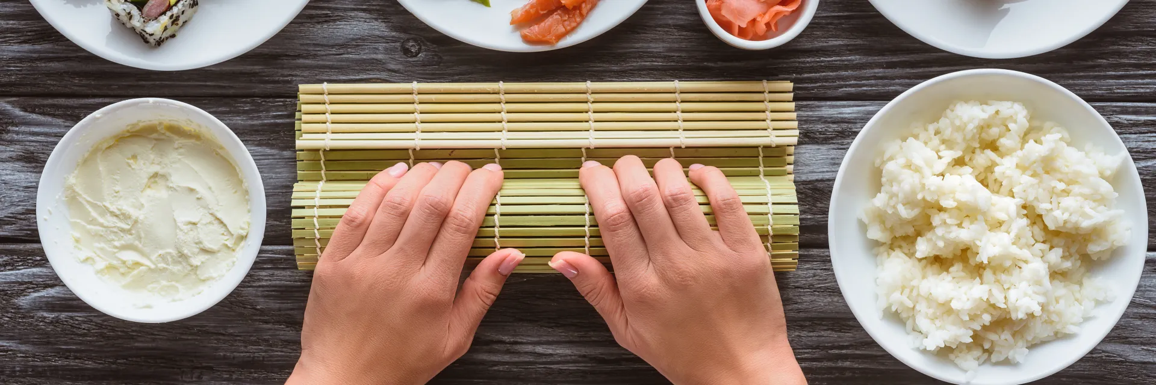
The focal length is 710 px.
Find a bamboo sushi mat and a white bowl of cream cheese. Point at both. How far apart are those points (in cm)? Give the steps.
Bamboo sushi mat: at (546, 154), depth ≈ 34.4 cm
White bowl of cream cheese: at (152, 209), depth ≈ 34.6 cm
Offset in the image plane ≈ 19.5 cm
Depth offset = 34.6 - 34.4 = 0.2 cm
Straight-line distance = √(offset in the image plane² + depth offset²) = √(19.5² + 0.2²) = 19.5 cm
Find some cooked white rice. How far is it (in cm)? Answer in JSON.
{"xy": [991, 231], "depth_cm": 32.5}
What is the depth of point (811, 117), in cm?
36.9
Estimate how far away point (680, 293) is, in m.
0.316
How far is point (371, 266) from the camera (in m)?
0.318
